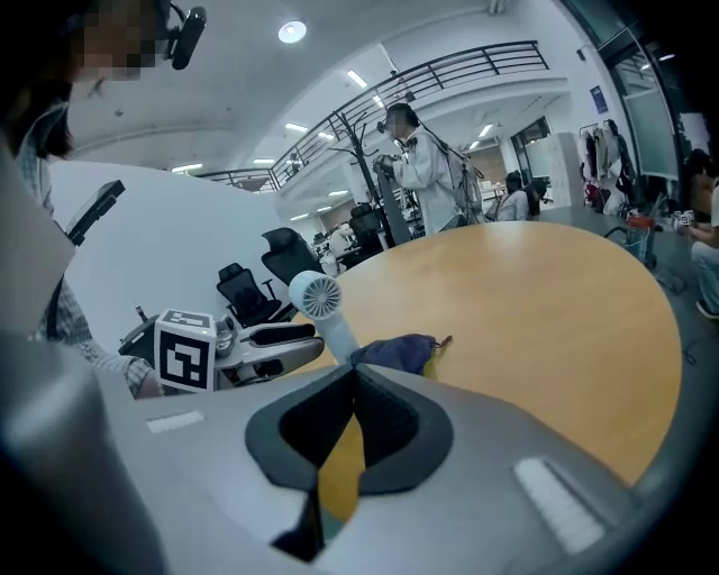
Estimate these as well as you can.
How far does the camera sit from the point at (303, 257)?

About 129.8 cm

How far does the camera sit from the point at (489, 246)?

About 44.5 cm

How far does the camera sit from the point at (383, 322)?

About 34.8 cm

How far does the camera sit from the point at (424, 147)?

About 78.3 cm

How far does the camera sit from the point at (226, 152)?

About 348.7 cm

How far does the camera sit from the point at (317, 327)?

About 23.3 cm

